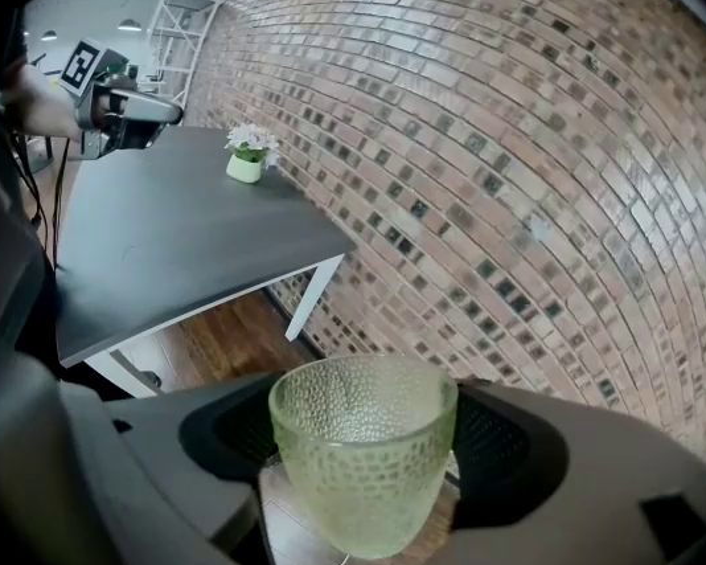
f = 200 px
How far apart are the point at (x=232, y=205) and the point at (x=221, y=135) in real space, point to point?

~79.1 cm.

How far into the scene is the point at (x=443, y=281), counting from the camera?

~58.4 cm.

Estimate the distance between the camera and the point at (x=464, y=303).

~56.6 cm.

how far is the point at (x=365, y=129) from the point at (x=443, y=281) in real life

~55.8 cm.

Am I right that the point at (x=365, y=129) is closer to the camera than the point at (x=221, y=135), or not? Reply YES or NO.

YES.

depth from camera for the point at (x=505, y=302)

~48.9 cm.

